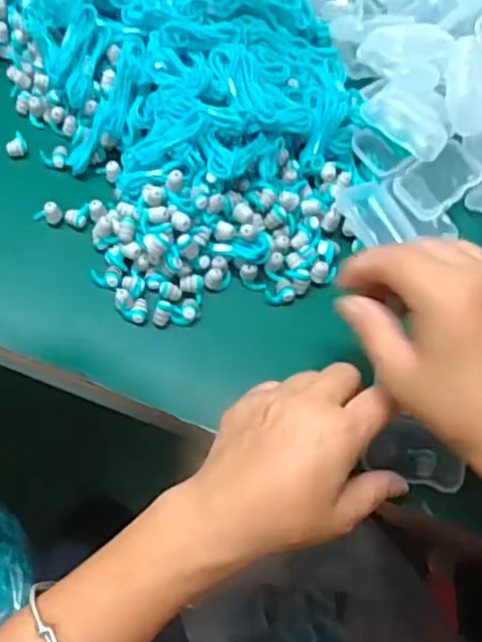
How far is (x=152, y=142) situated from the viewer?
1.380 ft

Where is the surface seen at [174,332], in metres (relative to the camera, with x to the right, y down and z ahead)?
(-0.044, 0.009, 0.412)

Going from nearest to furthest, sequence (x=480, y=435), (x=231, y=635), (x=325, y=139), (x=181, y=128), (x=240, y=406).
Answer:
(x=480, y=435), (x=240, y=406), (x=181, y=128), (x=325, y=139), (x=231, y=635)

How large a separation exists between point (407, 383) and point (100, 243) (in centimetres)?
21.7

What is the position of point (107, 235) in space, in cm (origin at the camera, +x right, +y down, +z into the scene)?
(-8.7, -5.4, 41.4)

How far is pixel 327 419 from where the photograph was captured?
0.32 meters

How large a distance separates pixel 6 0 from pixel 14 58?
40mm

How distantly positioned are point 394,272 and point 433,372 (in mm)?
52

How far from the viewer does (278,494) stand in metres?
0.29

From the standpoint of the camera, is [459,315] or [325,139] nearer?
[459,315]

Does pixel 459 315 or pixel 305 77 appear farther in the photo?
pixel 305 77

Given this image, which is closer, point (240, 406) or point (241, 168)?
point (240, 406)

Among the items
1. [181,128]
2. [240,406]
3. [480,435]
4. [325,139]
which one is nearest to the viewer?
[480,435]

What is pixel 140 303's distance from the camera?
40.2 cm

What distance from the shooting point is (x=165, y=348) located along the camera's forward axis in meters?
0.41

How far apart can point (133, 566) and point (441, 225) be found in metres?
0.30

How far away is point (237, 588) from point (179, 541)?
53.3cm

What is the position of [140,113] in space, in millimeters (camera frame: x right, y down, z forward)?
(-69, -133, 437)

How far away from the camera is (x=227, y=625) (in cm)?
74.9

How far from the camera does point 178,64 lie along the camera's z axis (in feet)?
1.39

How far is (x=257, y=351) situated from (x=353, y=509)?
0.411 ft

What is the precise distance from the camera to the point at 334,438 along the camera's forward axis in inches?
12.20

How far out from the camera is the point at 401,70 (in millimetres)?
473
